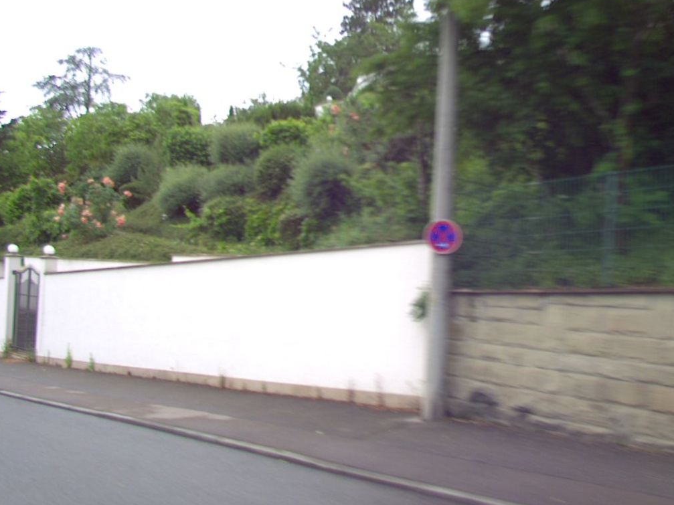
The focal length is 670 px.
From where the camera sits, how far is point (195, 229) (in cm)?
2028

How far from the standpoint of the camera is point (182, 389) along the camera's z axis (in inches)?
485

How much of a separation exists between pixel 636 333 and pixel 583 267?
1.26 metres

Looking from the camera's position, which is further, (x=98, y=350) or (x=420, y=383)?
(x=98, y=350)

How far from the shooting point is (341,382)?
32.9ft

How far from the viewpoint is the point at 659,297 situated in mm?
6682

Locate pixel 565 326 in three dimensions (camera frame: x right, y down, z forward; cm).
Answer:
(261, 81, 739)

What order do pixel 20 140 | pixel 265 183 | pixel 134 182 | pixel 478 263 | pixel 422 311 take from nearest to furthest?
pixel 422 311 → pixel 478 263 → pixel 265 183 → pixel 134 182 → pixel 20 140

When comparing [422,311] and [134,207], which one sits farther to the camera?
[134,207]

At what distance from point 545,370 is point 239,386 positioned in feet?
19.8

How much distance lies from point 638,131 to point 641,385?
145 inches

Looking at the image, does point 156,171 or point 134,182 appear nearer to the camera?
point 156,171

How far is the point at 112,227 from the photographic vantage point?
21726mm

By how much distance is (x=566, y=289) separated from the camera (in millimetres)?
7438

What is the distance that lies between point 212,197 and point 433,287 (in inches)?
498

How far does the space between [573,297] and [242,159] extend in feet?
50.7

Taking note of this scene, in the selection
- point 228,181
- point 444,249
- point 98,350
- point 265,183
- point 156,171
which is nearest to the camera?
point 444,249

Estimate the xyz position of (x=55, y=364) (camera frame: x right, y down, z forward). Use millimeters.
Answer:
(-6978, 2743, 17167)

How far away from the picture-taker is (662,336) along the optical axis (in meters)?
6.61

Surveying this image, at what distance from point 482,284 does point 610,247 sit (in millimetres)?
1688

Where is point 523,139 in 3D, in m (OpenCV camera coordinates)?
(2.84, -1.67, 10.01)

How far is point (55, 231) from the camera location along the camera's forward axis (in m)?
24.6

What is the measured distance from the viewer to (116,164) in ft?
99.2
